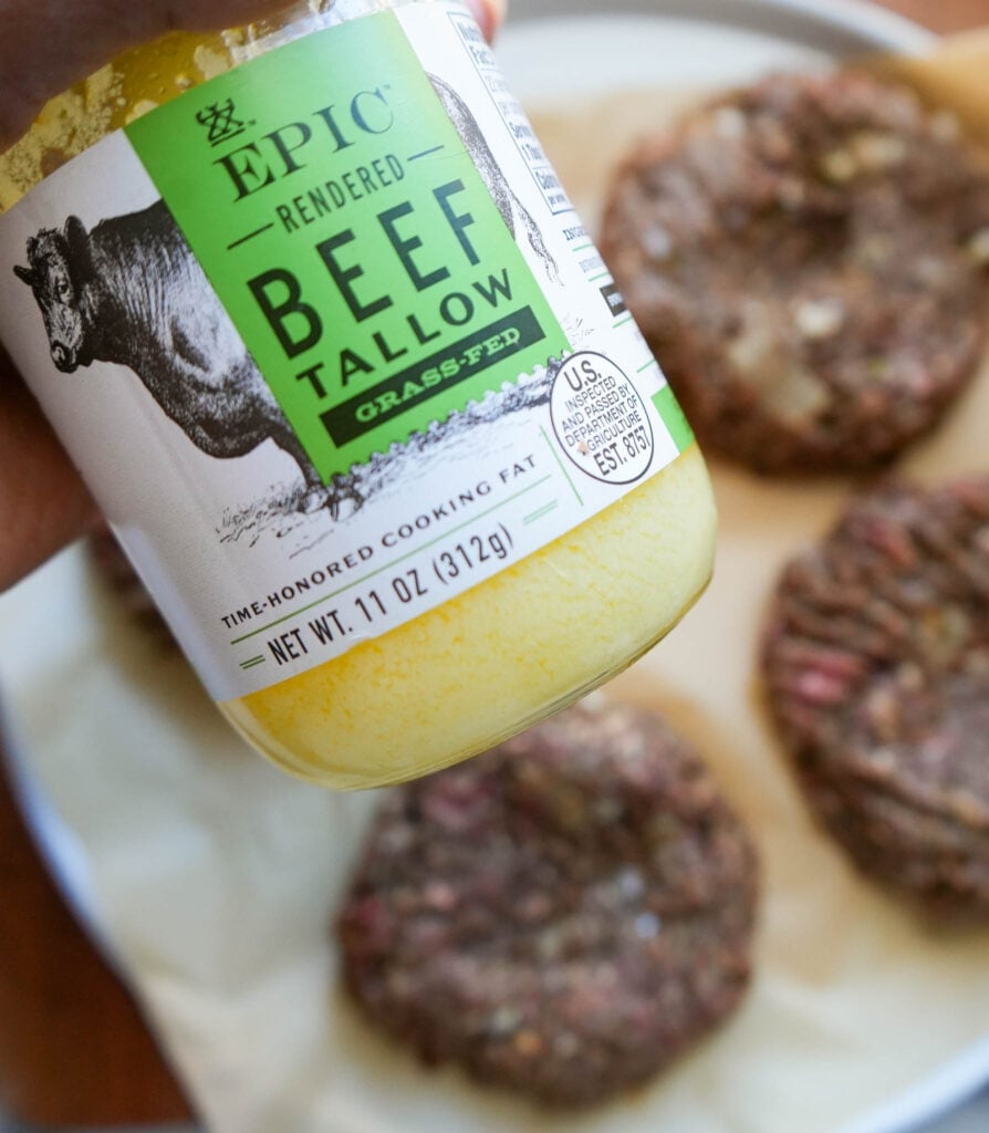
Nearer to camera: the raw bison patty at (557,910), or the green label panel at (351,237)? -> green label panel
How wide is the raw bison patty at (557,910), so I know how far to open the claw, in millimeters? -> 102
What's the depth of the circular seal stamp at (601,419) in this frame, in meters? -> 0.245
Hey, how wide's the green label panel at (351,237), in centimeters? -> 4.3
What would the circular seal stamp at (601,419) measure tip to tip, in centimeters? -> 2.1
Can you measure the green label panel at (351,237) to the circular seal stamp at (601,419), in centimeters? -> 4.5
